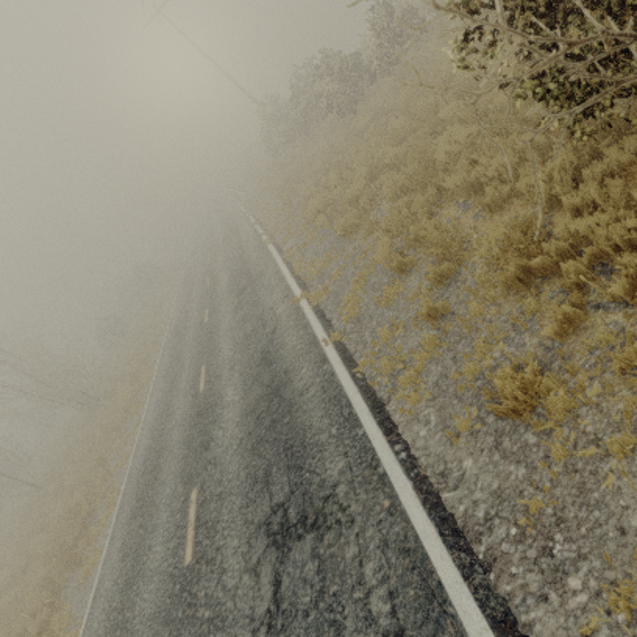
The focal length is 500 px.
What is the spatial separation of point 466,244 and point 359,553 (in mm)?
4494

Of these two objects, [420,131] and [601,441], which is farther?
[420,131]

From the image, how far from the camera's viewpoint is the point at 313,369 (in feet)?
29.3

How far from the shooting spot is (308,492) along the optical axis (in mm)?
6665

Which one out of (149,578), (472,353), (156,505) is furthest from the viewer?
(156,505)

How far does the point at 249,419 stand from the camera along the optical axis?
32.2ft

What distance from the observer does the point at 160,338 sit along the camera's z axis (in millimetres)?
28839

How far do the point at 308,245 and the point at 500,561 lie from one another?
1194cm

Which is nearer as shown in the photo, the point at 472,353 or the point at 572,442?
the point at 572,442

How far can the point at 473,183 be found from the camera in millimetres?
8058

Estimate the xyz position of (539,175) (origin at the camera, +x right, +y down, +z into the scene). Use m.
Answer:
(2.82, -1.83, 5.91)

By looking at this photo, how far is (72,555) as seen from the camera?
14321 millimetres

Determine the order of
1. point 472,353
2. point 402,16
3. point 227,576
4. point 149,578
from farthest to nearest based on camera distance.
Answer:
point 402,16, point 149,578, point 227,576, point 472,353

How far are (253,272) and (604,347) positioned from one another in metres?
14.8

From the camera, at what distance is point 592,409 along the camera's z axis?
4063 millimetres

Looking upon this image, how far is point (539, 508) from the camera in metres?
4.02

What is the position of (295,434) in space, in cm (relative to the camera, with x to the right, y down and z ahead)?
(-29, 172, 791)

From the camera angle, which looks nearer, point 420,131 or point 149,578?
point 149,578

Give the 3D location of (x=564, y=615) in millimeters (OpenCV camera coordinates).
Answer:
(1694, 2018, 3420)

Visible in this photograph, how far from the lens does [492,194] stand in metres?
7.15
